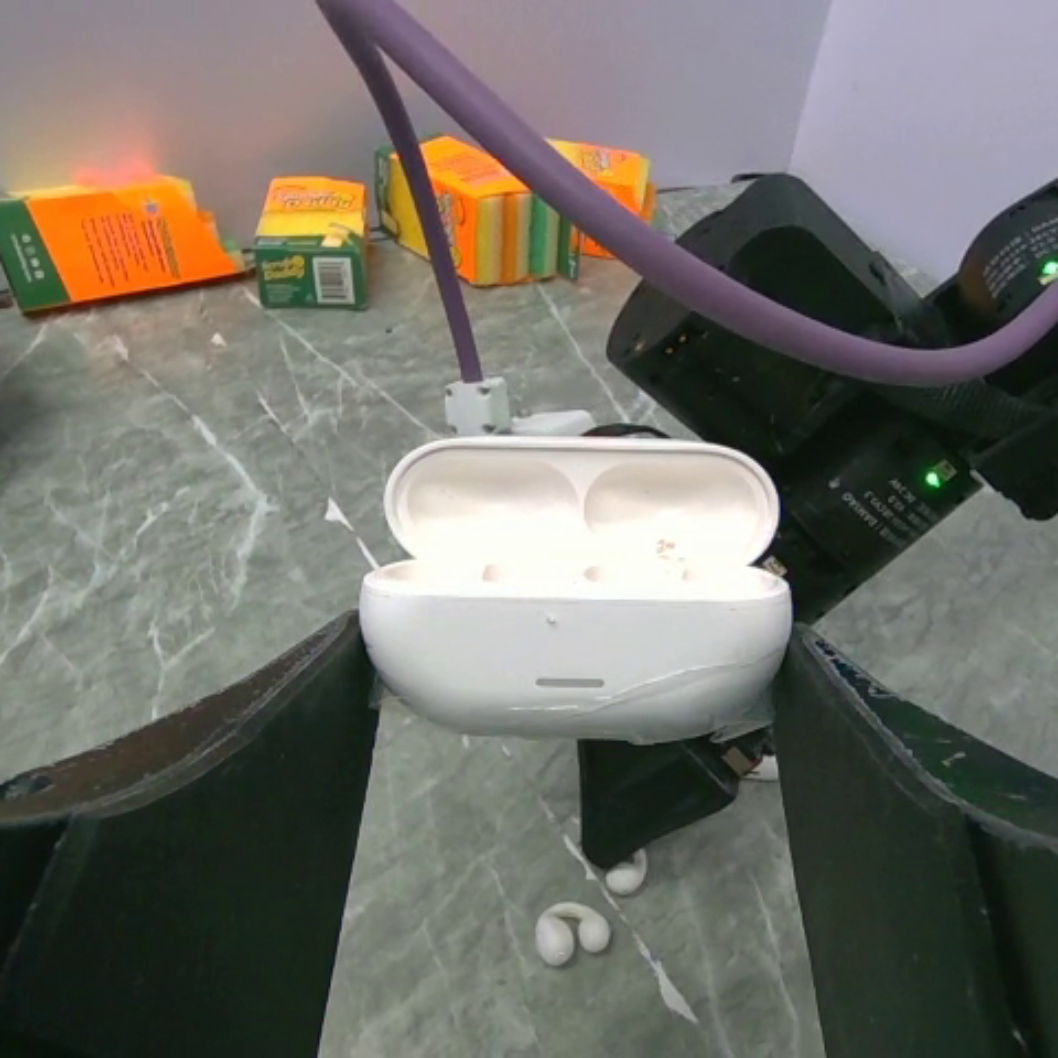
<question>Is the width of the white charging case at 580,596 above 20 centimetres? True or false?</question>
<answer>False</answer>
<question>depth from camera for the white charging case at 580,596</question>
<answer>12.5 centimetres</answer>
